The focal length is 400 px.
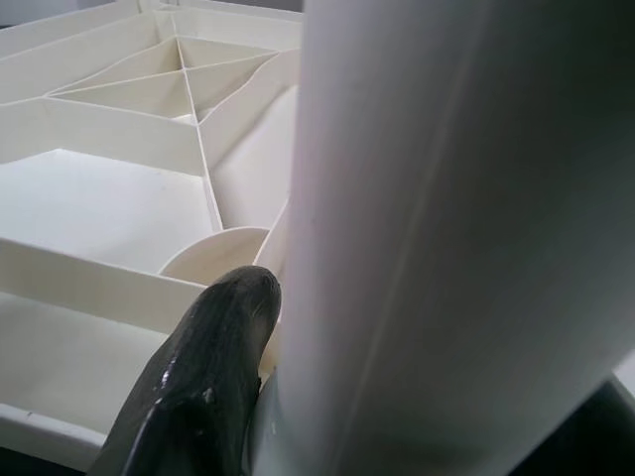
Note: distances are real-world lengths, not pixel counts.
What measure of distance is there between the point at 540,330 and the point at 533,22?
40 millimetres

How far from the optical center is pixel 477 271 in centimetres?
5.0

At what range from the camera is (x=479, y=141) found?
43mm

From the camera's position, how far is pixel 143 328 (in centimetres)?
14.7

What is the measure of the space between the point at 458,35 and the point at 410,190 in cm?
1.6

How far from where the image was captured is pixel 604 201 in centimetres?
4.7

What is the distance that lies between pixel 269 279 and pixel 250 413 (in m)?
0.028

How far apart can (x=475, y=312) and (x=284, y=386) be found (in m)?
0.032

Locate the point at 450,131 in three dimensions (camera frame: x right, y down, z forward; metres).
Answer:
(0.014, -0.011, 0.043)

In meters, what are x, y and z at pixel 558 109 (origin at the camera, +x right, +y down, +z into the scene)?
(0.025, -0.013, 0.041)

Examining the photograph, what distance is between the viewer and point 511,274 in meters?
0.051

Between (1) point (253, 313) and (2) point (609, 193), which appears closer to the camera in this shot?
(2) point (609, 193)

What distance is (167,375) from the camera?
5.8cm

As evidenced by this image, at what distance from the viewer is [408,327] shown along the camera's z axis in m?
0.054

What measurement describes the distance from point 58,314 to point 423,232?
15.0 cm

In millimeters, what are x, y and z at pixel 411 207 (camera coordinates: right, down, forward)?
(11, -3, 47)

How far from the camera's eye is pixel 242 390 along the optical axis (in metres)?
0.064

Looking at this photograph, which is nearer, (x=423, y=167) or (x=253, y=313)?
(x=423, y=167)

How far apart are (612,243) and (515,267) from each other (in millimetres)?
13

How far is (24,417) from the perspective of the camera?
3.64 inches

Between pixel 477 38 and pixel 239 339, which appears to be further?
pixel 239 339
